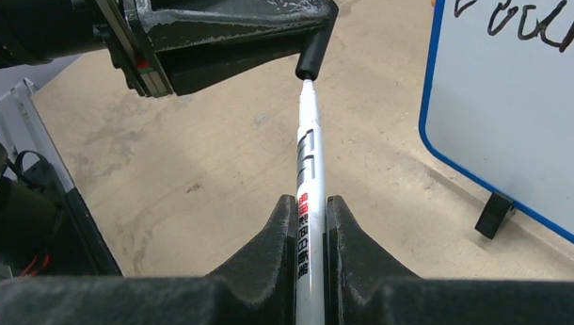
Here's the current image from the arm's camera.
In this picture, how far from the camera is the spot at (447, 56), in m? The depth is 0.232 metres.
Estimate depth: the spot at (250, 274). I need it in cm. Looks like 8.3 centimetres.
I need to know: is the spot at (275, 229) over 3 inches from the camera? yep
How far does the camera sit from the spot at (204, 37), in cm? I'd say 17.7 centimetres.
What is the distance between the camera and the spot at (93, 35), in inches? Looks like 7.6 inches.
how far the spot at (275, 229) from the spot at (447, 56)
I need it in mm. 176 millimetres or so.
